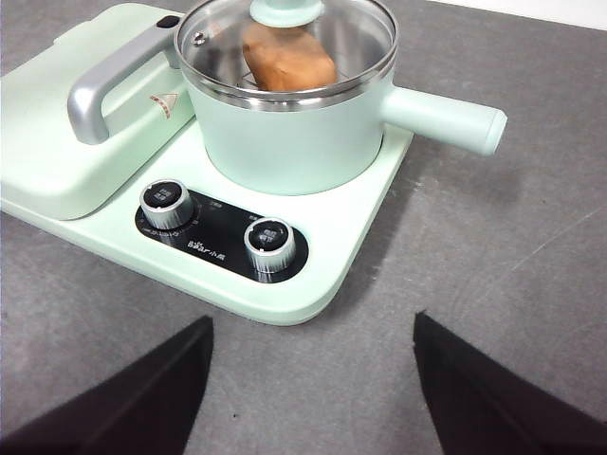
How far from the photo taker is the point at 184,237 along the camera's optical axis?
30.6cm

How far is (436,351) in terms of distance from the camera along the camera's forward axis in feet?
0.326

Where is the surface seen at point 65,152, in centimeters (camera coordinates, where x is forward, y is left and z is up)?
(31.6, 18.0, 5.4)

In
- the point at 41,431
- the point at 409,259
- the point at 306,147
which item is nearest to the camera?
the point at 41,431

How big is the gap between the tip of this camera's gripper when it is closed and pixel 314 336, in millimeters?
202

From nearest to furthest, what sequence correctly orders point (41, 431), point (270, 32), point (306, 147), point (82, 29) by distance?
1. point (41, 431)
2. point (306, 147)
3. point (270, 32)
4. point (82, 29)

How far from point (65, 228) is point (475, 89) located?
0.450 metres

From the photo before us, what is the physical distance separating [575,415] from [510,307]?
28.1 centimetres

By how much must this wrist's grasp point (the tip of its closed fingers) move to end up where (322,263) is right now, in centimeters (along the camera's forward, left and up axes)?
(16.9, -0.7, 0.4)

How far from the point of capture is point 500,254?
1.181ft

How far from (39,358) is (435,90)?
0.471m

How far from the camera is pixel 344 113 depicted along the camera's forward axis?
11.13 inches

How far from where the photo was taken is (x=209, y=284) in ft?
0.933

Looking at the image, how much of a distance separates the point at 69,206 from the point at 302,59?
0.643 feet

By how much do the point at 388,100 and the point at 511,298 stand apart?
0.591ft

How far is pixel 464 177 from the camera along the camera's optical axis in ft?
1.366

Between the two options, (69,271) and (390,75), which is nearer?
(390,75)

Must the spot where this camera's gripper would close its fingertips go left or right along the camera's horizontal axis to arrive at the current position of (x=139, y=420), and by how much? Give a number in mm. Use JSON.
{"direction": "left", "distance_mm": 34}

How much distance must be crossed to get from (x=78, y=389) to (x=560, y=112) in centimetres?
52.8

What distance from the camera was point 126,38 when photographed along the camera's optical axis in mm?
421

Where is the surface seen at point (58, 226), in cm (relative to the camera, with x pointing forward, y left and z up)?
(32.0, 18.8, 0.0)

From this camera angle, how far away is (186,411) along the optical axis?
4.05 inches

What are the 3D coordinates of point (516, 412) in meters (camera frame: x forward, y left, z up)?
(0.073, -0.035, -0.032)

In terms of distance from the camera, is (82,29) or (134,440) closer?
(134,440)

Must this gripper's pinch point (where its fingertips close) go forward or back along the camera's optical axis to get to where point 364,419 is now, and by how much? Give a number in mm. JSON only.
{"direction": "forward", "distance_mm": 158}

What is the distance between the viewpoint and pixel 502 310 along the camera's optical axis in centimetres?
32.8

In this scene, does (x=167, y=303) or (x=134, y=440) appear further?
(x=167, y=303)
